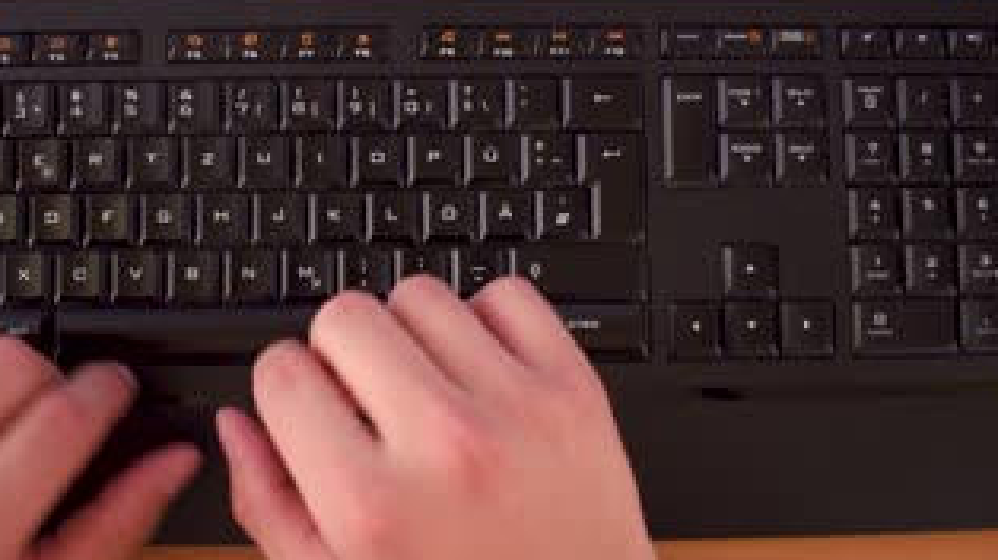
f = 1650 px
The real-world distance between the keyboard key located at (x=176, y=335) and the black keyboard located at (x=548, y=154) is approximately 15 cm.
